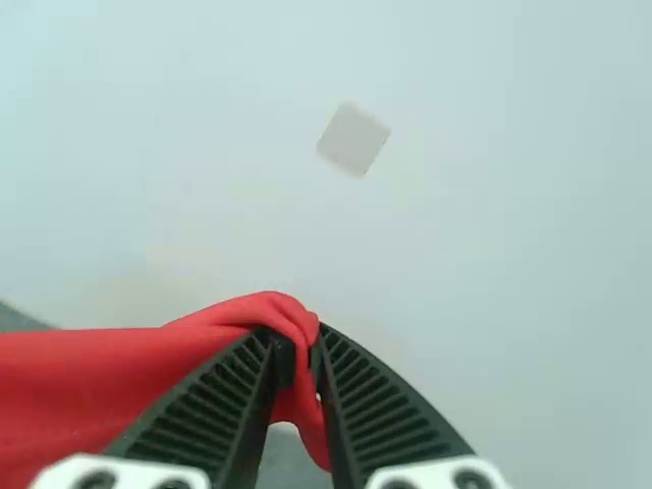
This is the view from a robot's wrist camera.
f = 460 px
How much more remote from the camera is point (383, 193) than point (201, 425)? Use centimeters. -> Point (383, 193) sits 33.4 cm further back.
